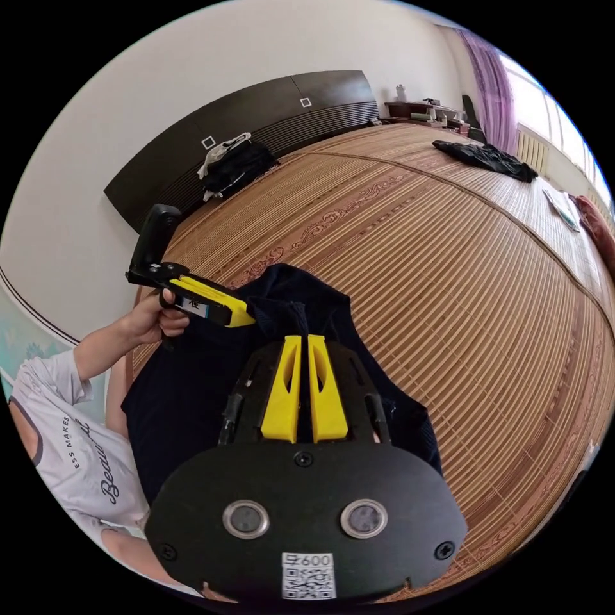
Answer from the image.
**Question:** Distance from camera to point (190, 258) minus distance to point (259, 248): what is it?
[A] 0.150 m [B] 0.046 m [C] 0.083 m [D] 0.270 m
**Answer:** [A] 0.150 m

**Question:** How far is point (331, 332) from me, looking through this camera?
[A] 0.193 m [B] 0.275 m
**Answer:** [B] 0.275 m

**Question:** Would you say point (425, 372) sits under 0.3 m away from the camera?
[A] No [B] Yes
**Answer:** [B] Yes

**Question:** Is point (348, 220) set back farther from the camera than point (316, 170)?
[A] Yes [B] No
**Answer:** [B] No

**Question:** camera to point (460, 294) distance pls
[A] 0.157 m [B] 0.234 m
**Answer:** [B] 0.234 m

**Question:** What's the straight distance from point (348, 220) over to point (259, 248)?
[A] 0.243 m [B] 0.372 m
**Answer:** [A] 0.243 m

